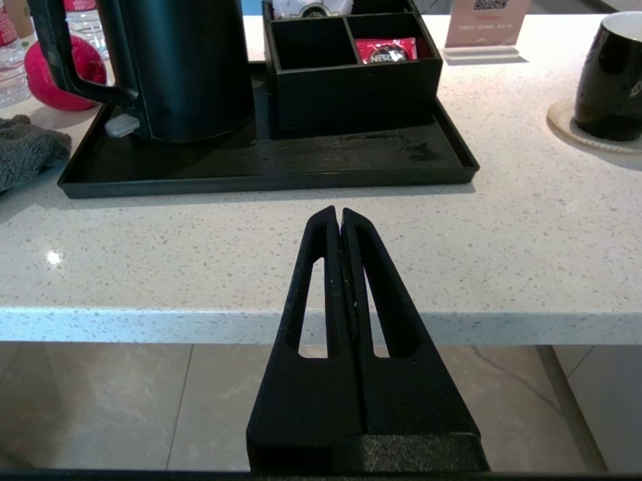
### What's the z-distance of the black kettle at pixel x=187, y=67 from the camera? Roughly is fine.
37 centimetres

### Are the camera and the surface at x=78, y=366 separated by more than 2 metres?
No

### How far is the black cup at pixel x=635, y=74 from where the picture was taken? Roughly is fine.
40 centimetres

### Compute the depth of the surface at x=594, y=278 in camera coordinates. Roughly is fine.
31 centimetres

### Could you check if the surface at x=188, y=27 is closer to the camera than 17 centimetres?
No

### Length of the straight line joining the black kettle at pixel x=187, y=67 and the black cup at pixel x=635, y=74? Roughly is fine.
39 centimetres

